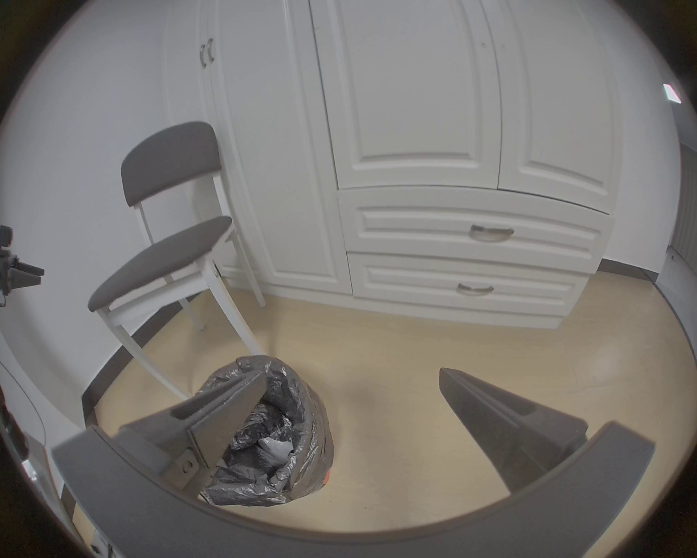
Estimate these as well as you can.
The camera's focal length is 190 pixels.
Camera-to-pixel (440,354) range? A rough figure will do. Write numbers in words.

Fifty-two centimetres.

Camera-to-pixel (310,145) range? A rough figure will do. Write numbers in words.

Forty-three centimetres.

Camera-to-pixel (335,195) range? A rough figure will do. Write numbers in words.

Forty-nine centimetres.

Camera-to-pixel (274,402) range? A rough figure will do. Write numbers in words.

Thirty-one centimetres.

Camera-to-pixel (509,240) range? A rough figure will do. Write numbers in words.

Thirty-eight centimetres.

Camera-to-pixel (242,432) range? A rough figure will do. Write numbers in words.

Twenty-four centimetres.

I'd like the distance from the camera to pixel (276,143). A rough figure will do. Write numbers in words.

Forty-four centimetres.

